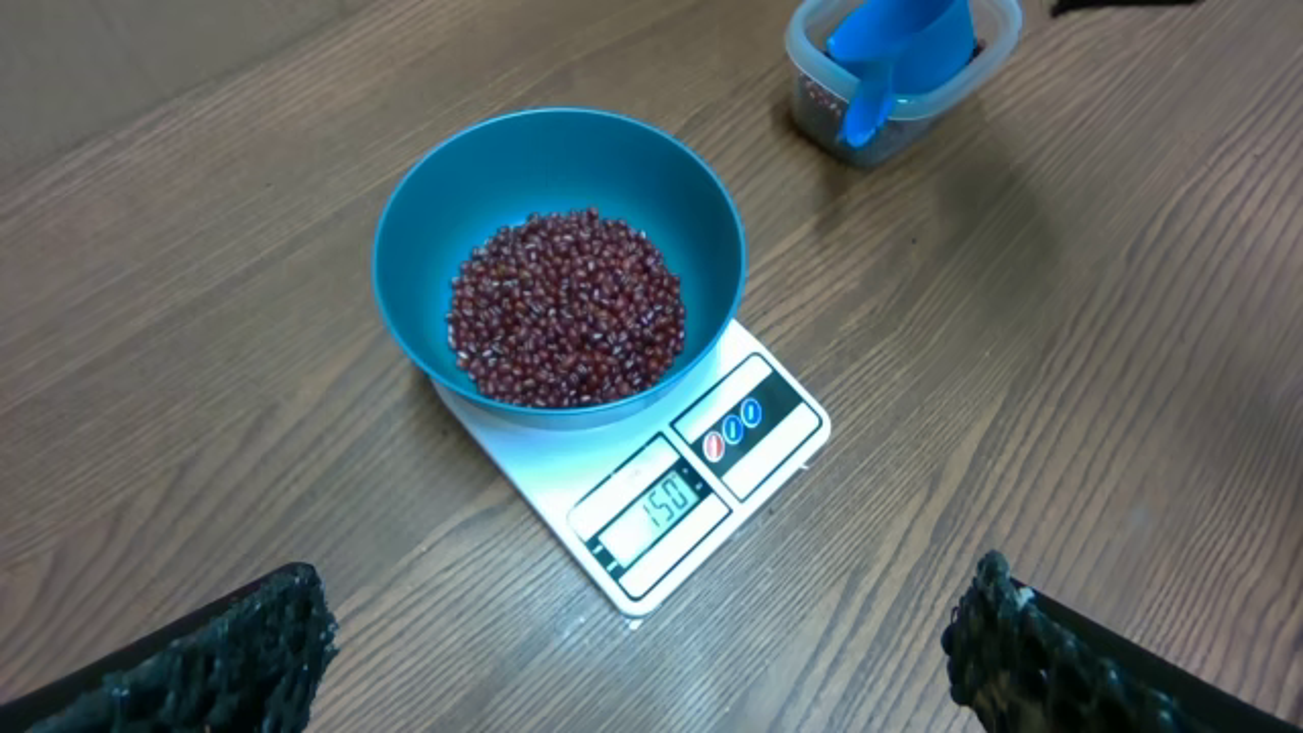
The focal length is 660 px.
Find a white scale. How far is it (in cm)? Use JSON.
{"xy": [644, 487], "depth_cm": 33.6}
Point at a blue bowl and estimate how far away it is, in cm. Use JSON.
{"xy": [544, 161], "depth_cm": 35.4}
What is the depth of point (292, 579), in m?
0.088
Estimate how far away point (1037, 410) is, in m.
0.391
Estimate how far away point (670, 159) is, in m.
0.335
